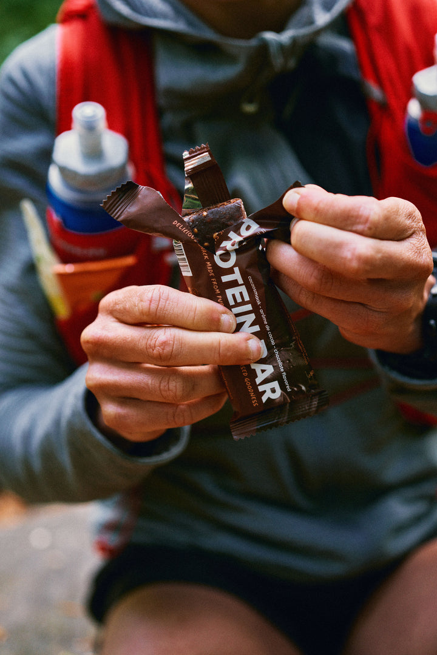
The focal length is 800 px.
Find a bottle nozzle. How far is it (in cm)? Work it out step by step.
Pixel: (90, 127)
Edge pixels: (88, 101), (91, 156)
Apparent size = √((91 − 88)² + (156 − 101)²) = 55 px
Real size ≈ 3.5 cm
Distance from the camera = focal length × real size ÷ apparent size = 800 × 3.5 ÷ 55 = 50.9 cm
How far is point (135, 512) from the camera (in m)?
0.643
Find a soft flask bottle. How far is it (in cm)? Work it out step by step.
Pixel: (87, 188)
Edge pixels: (84, 260), (90, 101)
Apparent size = √((90 − 84)² + (260 − 101)²) = 159 px
Real size ≈ 10.5 cm
Distance from the camera = focal length × real size ÷ apparent size = 800 × 10.5 ÷ 159 = 52.8 cm
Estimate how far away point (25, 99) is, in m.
0.594
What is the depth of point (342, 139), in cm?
60.6
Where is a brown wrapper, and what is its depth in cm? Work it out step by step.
Pixel: (237, 292)
Edge pixels: (191, 152), (301, 417)
Apparent size = √((301 − 191)² + (417 − 152)²) = 287 px
Real size ≈ 15.6 cm
Distance from the camera = focal length × real size ÷ apparent size = 800 × 15.6 ÷ 287 = 43.5 cm
